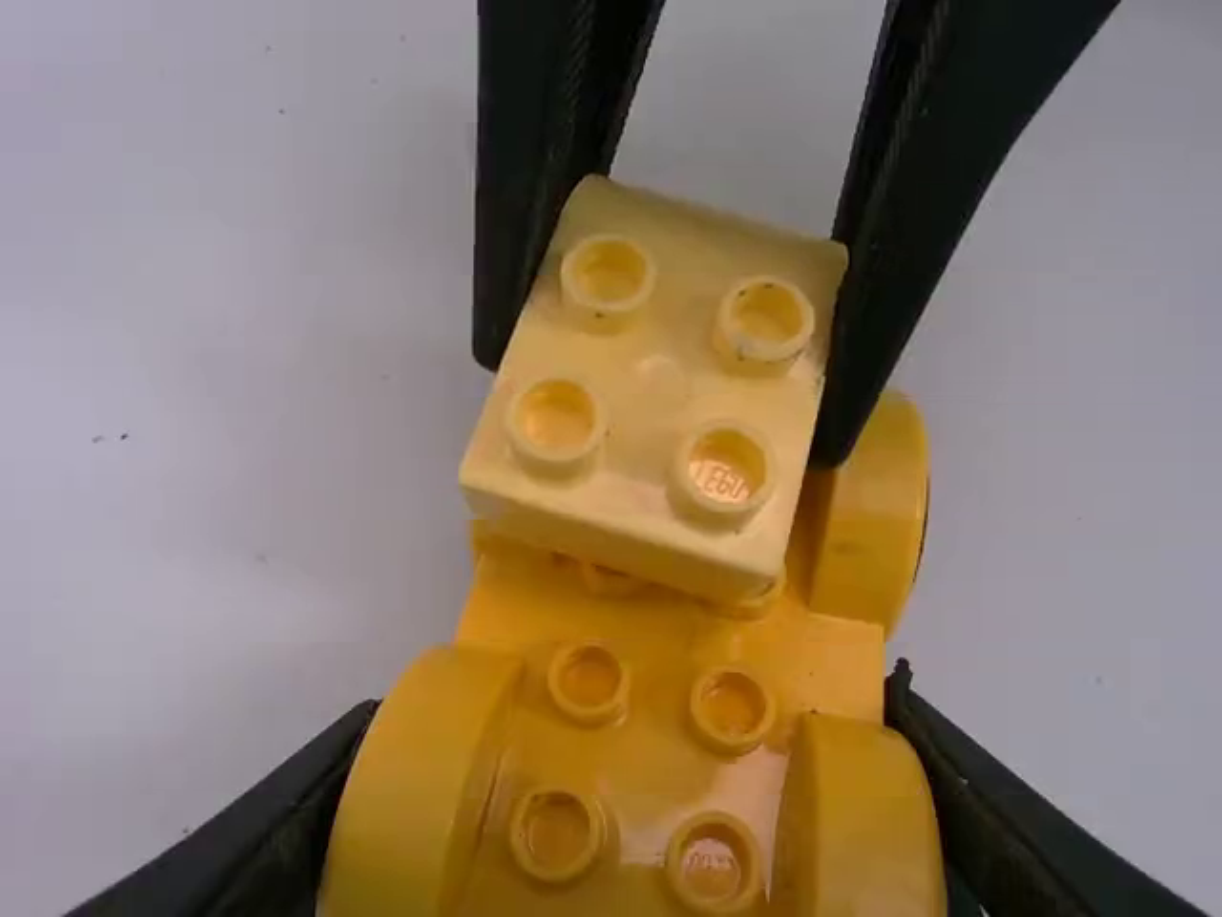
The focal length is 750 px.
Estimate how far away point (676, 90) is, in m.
0.187
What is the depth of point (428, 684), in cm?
7.8
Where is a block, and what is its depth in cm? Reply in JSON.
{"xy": [638, 447], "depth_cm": 7.5}
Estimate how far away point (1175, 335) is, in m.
0.159
